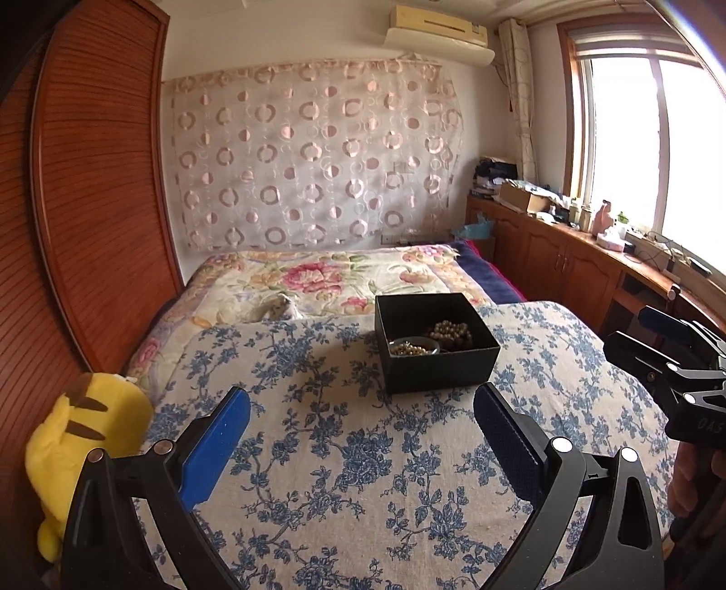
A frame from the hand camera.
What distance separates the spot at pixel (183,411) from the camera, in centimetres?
Roughly 26.4 cm from the viewpoint.
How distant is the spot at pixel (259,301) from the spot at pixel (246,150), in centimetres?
137.1 cm
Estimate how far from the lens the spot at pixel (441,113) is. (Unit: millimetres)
Estimated at 1745 mm.
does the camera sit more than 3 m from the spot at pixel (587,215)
No.
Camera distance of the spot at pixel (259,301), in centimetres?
Roughly 104.8 cm from the viewpoint.
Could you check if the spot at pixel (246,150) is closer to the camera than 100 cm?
No.
